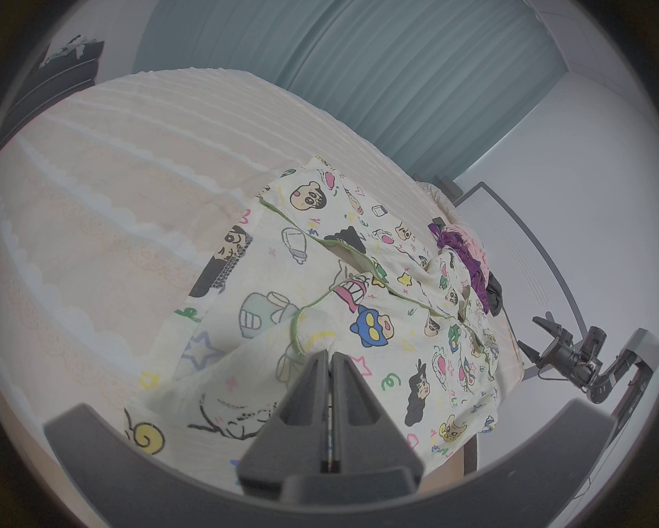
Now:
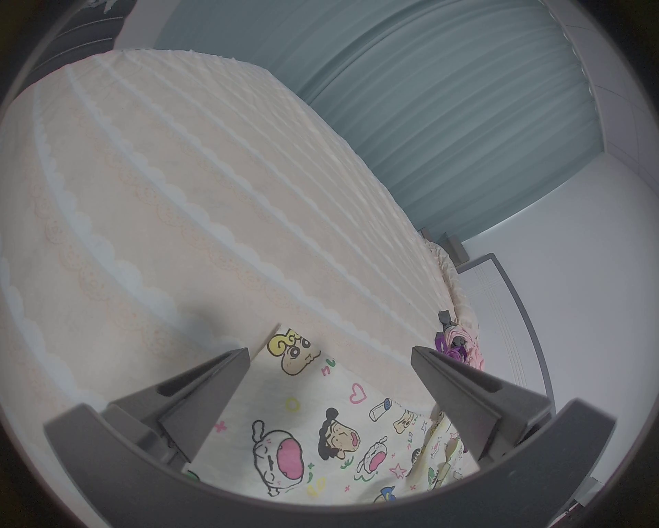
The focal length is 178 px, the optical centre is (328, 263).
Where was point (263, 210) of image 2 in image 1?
[290, 131]
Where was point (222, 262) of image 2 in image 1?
[282, 140]
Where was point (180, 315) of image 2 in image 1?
[272, 146]
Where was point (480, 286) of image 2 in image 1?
[477, 212]
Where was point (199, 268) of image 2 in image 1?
[274, 139]
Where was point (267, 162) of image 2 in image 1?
[283, 117]
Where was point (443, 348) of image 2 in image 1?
[438, 233]
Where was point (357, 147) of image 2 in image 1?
[336, 116]
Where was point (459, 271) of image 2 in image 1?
[456, 203]
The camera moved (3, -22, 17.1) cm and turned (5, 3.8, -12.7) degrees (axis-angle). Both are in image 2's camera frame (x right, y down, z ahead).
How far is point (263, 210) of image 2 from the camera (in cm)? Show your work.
In image 1: (290, 131)
Lens distortion: too large to triangulate
Estimated depth ≈ 19.1 cm
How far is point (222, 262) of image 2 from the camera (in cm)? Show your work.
In image 1: (282, 140)
Lens distortion: too large to triangulate
Estimated depth ≈ 13.1 cm
